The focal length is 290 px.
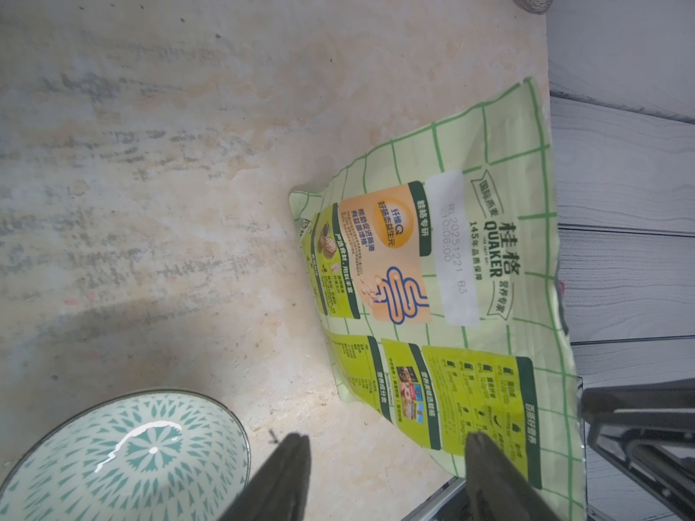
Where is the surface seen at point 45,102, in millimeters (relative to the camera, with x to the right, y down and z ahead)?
(-183, -90, 205)

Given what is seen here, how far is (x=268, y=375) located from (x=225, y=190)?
15.2 centimetres

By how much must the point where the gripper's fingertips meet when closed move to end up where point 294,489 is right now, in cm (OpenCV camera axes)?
(-2.4, 0.3, -1.4)

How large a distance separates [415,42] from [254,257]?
0.281 metres

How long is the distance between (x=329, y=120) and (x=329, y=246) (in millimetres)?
146

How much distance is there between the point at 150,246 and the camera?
0.228 metres

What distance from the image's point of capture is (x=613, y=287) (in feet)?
1.514

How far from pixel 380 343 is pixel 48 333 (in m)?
0.213

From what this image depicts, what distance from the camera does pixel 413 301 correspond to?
0.496 feet

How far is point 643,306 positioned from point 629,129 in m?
0.271

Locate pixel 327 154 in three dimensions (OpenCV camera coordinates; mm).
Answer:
(-17, -94, 287)

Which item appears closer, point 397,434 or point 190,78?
point 190,78

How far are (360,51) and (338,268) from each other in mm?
227

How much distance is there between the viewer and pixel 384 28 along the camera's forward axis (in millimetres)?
311

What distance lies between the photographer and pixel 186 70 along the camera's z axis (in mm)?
236

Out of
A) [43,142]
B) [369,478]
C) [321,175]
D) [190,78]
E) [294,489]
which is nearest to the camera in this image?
[294,489]

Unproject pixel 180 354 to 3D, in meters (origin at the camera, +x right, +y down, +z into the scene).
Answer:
(-0.127, 0.069, 0.237)

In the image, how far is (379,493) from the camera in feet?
1.057

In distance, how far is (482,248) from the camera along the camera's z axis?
117 mm

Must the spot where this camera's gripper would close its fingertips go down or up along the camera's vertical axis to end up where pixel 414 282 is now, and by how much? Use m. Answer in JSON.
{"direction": "up", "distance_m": 0.044}

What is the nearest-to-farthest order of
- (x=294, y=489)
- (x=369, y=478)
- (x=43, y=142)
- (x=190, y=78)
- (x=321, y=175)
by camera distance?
(x=294, y=489) < (x=43, y=142) < (x=190, y=78) < (x=321, y=175) < (x=369, y=478)

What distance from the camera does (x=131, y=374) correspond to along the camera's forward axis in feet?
0.734

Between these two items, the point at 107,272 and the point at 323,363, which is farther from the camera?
the point at 323,363

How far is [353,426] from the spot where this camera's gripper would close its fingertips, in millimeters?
240

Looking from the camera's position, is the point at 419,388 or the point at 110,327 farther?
the point at 110,327

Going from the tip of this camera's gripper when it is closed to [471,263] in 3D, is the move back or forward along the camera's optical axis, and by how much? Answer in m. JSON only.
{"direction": "forward", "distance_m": 0.030}

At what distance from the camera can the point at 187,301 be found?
9.38 inches
